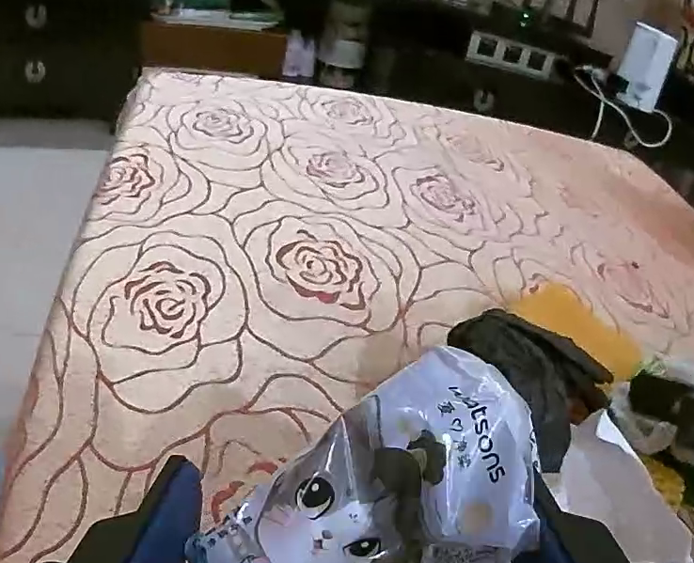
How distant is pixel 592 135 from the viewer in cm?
146.8

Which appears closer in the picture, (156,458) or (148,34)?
(156,458)

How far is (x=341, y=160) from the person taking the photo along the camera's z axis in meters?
0.498

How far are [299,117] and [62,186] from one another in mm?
795

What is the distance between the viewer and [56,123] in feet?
4.449

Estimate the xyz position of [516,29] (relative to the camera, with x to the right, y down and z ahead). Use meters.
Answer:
(0.424, -0.641, 1.331)

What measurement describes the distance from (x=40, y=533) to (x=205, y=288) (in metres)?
0.169

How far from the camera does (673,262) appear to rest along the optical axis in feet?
1.636

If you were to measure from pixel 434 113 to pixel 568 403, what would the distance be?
1.752ft

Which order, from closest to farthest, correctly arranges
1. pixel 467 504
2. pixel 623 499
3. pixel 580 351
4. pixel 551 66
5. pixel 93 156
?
pixel 467 504 → pixel 623 499 → pixel 580 351 → pixel 93 156 → pixel 551 66

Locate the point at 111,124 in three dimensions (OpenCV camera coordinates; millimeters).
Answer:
(-607, -415, 1388)

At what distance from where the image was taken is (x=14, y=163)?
1172mm

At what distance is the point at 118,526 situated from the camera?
0.089 metres

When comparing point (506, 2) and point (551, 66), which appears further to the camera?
point (506, 2)

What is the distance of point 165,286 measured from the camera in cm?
31.4

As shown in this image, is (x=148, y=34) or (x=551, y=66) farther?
(x=551, y=66)

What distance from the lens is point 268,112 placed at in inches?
22.02

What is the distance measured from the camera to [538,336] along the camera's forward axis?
219 millimetres

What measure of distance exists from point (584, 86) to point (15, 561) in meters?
1.578

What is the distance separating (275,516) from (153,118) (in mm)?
467

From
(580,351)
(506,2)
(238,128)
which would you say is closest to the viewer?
(580,351)

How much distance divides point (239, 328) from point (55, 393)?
10.2cm

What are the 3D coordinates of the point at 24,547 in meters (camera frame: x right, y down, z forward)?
(-0.119, 0.096, 0.175)
